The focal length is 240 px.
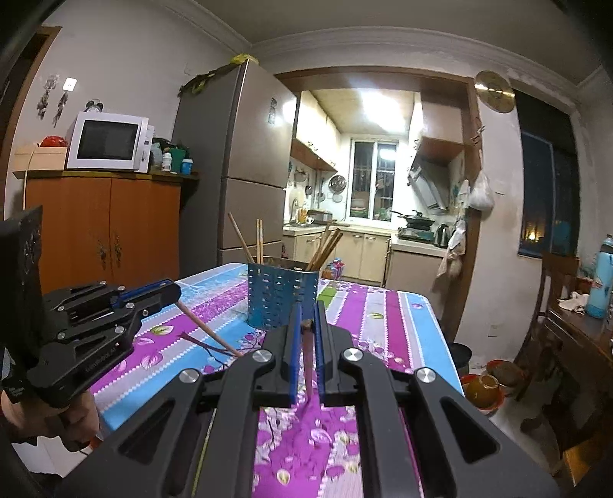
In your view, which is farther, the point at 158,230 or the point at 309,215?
the point at 309,215

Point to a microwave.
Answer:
(108,140)

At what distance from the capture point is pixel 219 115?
3.349ft

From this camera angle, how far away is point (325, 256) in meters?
0.436

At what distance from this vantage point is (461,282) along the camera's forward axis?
4.436ft

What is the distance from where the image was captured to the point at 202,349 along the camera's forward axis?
14.19 inches

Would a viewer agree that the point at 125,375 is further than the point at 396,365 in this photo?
No

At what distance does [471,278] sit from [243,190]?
1.479 metres

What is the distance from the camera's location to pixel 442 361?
0.365m

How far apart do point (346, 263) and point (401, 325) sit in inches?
112.01

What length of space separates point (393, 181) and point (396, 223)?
69.4 cm

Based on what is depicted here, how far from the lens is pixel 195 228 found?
1149mm

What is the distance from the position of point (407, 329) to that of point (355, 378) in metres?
0.499

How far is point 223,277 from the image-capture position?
75.8 centimetres

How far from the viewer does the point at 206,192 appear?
1.092 meters

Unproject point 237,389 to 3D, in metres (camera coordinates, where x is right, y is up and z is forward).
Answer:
(-0.021, -0.041, 0.060)

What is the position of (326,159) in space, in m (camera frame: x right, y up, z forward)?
(0.247, 1.229, 2.925)

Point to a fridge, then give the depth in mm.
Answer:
[233,161], 1028 mm

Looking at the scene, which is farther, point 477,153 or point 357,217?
point 357,217
